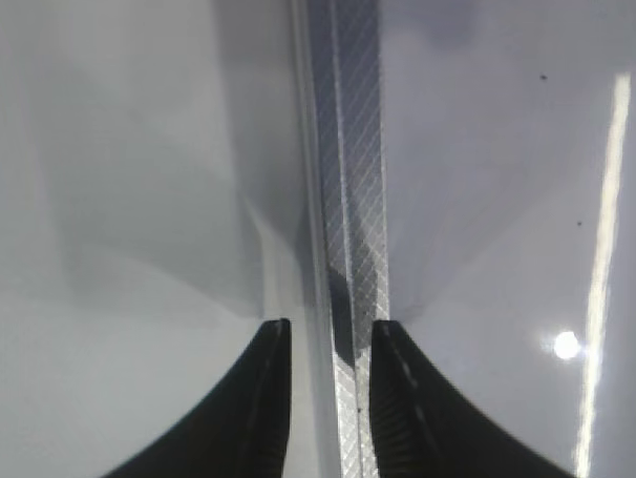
[request] how far away is the spot at 333,439 from the camera in this shot
Report lengths in millimetres. Number only.
[reply] 146
[request] At what distance from the camera does the spot at 135,437 appear? Report lengths in millimetres. Number only.
[reply] 143
[request] distance camera the spot at 454,144
Report lengths in millimetres. Number only.
[reply] 129
[request] How far from the camera would you say the spot at 475,341 is? Report lengths in millimetres. Number only.
[reply] 148
